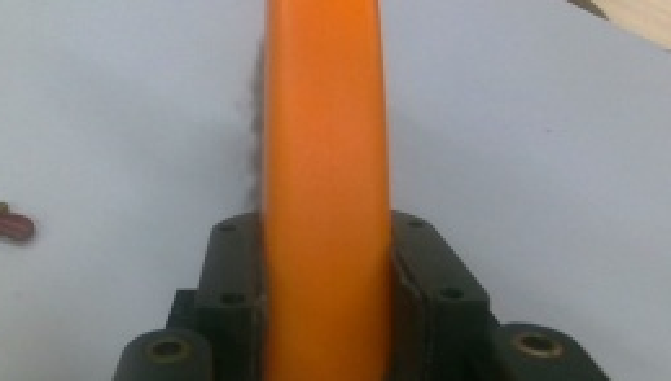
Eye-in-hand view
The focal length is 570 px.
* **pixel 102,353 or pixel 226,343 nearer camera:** Pixel 226,343
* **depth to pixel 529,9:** 0.276 m
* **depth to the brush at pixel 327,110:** 0.085 m
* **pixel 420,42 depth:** 0.252 m
